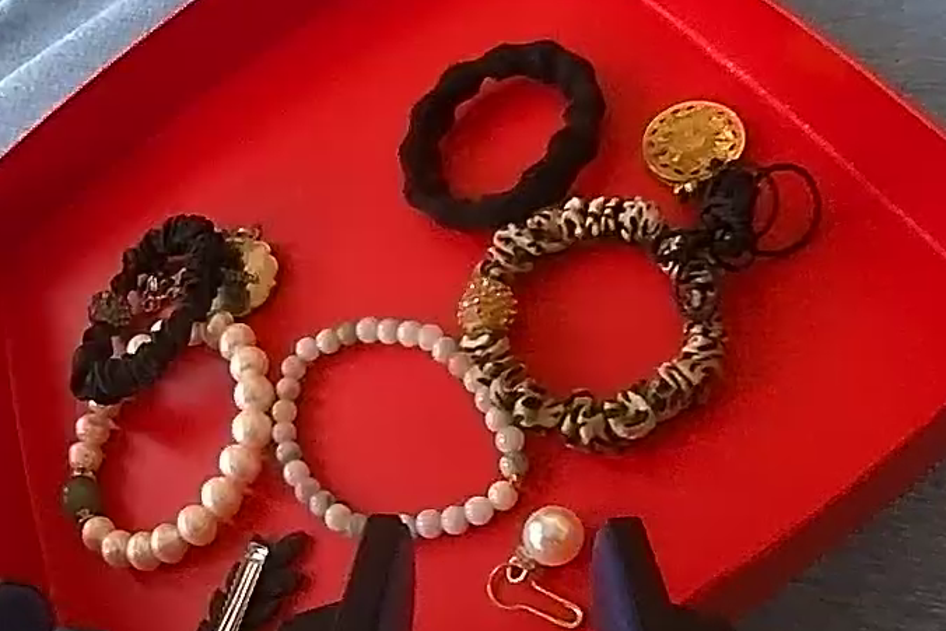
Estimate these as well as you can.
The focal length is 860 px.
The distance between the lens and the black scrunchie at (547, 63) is 22 cm.
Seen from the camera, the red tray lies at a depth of 26 cm.
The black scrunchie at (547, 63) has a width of 5 cm.
